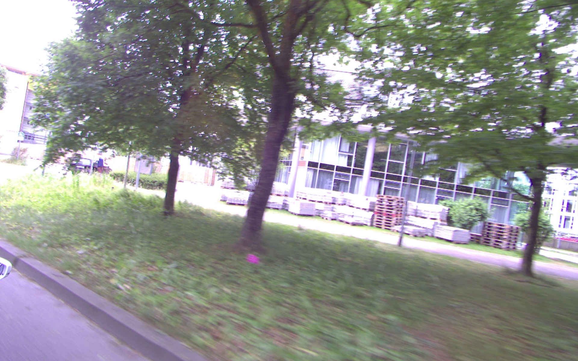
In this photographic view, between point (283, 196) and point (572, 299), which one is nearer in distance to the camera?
point (572, 299)

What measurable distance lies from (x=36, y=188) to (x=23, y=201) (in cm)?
213

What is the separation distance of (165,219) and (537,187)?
381 inches

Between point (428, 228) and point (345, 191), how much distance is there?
8.67m

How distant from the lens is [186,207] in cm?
980

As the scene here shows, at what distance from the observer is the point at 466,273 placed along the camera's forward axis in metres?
6.85

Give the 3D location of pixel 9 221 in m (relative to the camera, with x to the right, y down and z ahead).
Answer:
(-5.18, 0.59, 5.49)

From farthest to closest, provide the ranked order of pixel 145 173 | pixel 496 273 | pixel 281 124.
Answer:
pixel 145 173
pixel 496 273
pixel 281 124

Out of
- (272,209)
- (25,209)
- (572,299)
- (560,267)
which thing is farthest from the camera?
(272,209)

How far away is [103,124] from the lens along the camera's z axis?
622 cm

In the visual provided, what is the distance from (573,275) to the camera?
32.3ft

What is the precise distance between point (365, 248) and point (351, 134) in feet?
11.3

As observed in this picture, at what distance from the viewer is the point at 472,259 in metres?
10.1

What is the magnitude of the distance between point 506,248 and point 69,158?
52.5ft

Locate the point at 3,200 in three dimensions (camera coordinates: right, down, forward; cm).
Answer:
(-683, 28, 709)

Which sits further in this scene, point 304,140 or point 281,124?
point 304,140

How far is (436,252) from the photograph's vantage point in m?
10.7

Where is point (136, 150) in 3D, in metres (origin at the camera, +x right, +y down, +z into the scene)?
(-4.74, -1.12, 9.15)

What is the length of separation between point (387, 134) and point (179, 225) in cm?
582

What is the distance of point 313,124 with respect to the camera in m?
9.73

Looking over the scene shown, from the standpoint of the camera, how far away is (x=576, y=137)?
830cm

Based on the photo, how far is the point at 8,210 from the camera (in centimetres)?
641

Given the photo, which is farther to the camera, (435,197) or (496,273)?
(435,197)
